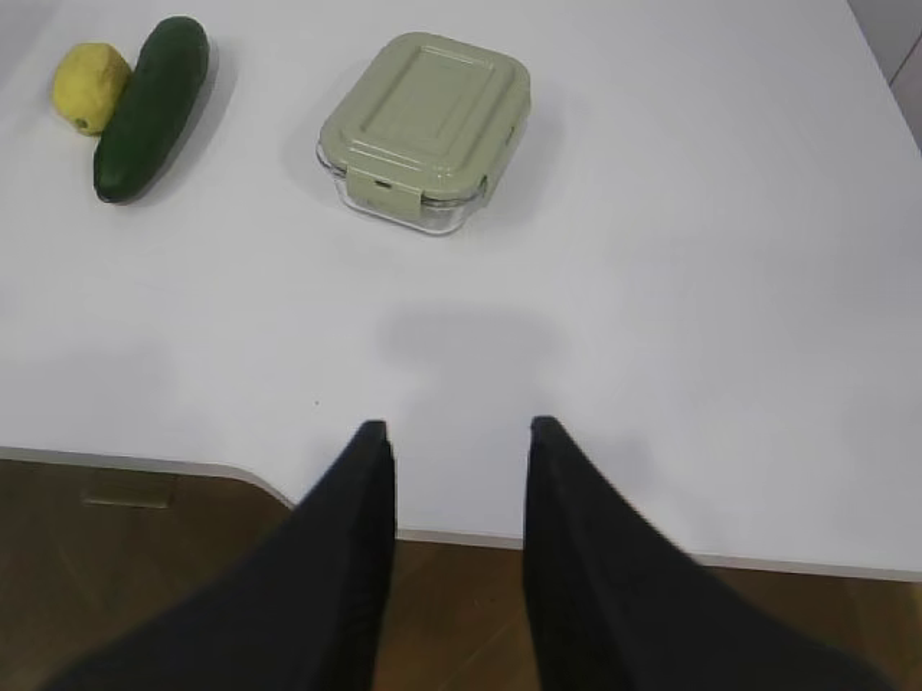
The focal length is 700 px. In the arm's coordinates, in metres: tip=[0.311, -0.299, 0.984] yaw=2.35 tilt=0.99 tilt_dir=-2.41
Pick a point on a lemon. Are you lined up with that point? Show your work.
Lemon: at (91, 78)
Going straight down, the gripper lands at: (416, 653)
Offset right in the image ≈ -0.207 m
Offset up in the image ≈ 0.328 m
Image right, in the arm's axes = (cos(yaw), sin(yaw)) = (cos(2.35), sin(2.35)) = (-0.703, 0.711)
Image up, in the arm's axes = (-sin(yaw), cos(yaw)) = (-0.711, -0.703)
Move = offset right * image right + offset up * image up = -0.207 * (-0.703, 0.711) + 0.328 * (-0.711, -0.703) = (-0.088, -0.378) m
Goal = tip + move = (0.311, -0.299) + (-0.088, -0.378) = (0.223, -0.677) m
Length of the move = sqrt((-0.088)^2 + (-0.378)^2) = 0.388 m
Lined up (within 0.02 m)? 0.388 >= 0.02, so no
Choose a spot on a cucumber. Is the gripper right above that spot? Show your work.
Cucumber: at (139, 137)
Going straight down, the gripper lands at: (416, 653)
Offset right in the image ≈ -0.171 m
Offset up in the image ≈ 0.286 m
Image right, in the arm's axes = (cos(yaw), sin(yaw)) = (cos(2.35), sin(2.35)) = (-0.703, 0.711)
Image up, in the arm's axes = (-sin(yaw), cos(yaw)) = (-0.711, -0.703)
Move = offset right * image right + offset up * image up = -0.171 * (-0.703, 0.711) + 0.286 * (-0.711, -0.703) = (-0.083, -0.323) m
Goal = tip + move = (0.311, -0.299) + (-0.083, -0.323) = (0.228, -0.622) m
Length of the move = sqrt((-0.083)^2 + (-0.323)^2) = 0.333 m
Lined up (within 0.02 m)? 0.333 >= 0.02, so no
